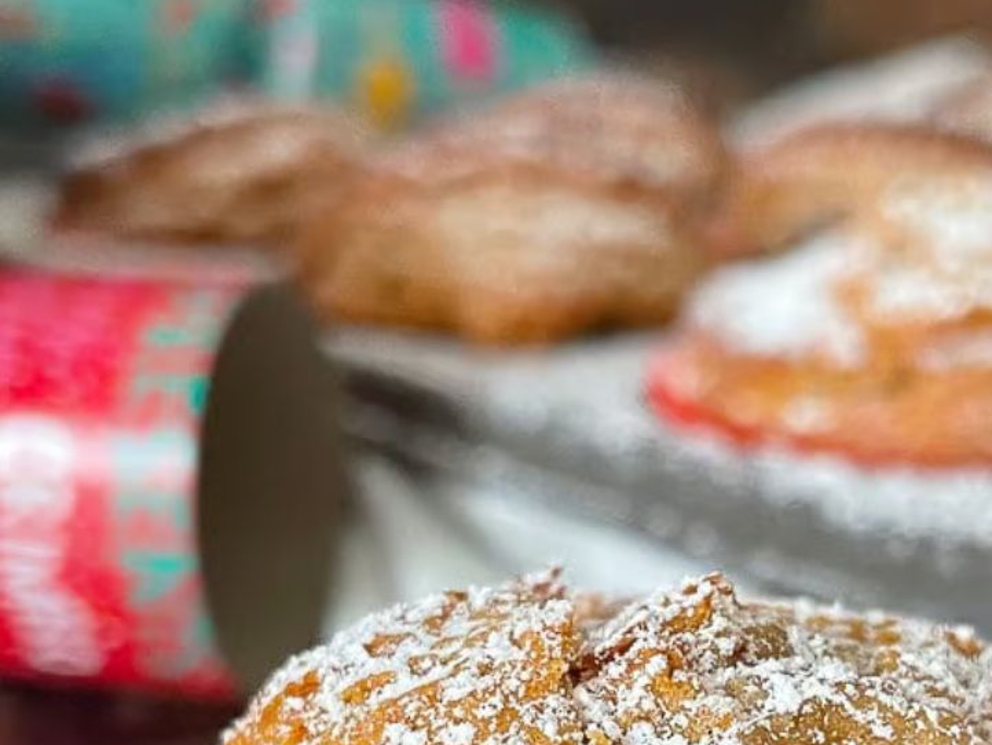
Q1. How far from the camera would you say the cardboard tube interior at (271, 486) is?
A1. 31.4 cm.

